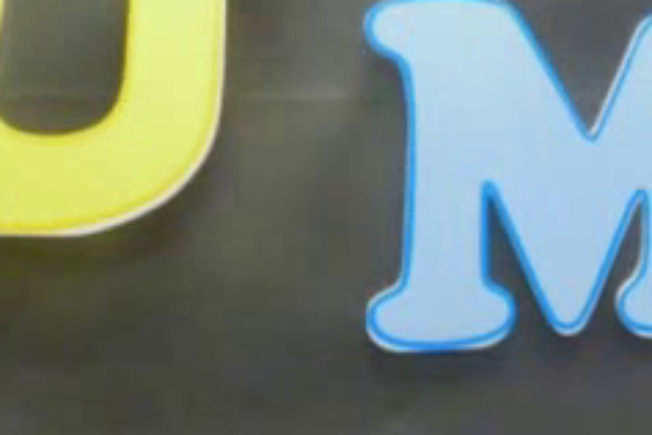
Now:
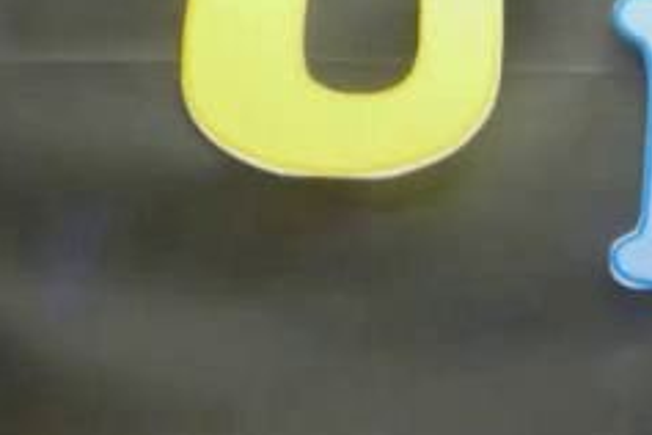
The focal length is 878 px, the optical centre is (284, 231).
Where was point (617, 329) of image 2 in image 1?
[383, 397]
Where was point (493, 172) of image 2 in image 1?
[229, 220]
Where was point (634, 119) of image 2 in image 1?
[392, 150]
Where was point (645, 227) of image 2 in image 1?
[408, 277]
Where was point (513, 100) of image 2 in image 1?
[245, 134]
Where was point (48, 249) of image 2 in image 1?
out of view
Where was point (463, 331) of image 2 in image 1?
[191, 410]
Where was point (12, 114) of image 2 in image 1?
out of view
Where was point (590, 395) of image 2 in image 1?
out of view
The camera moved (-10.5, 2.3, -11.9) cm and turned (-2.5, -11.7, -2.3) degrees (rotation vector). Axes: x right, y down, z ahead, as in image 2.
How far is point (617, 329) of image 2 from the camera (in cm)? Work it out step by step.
Same point in image 1: (383, 397)
Lens distortion: too large to triangulate
Depth by eye ≈ 77.1 cm
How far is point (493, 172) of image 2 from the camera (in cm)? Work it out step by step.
Same point in image 1: (229, 220)
Lens distortion: too large to triangulate
Depth by eye ≈ 79.7 cm
